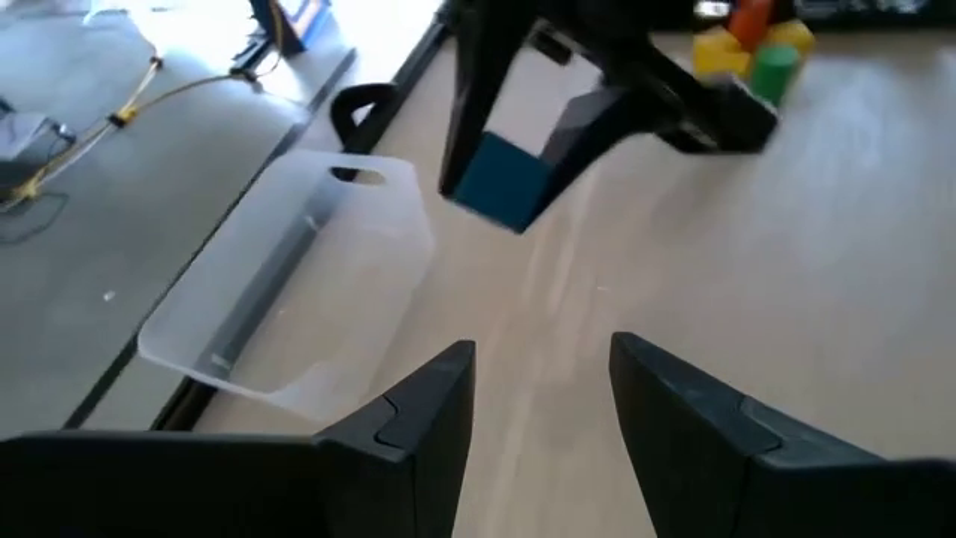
How broad is the blue block (millimeters)? Roughly is fine.
Answer: roughly 31 mm
Which is more close to camera, the green cylinder or the blue block?
Answer: the blue block
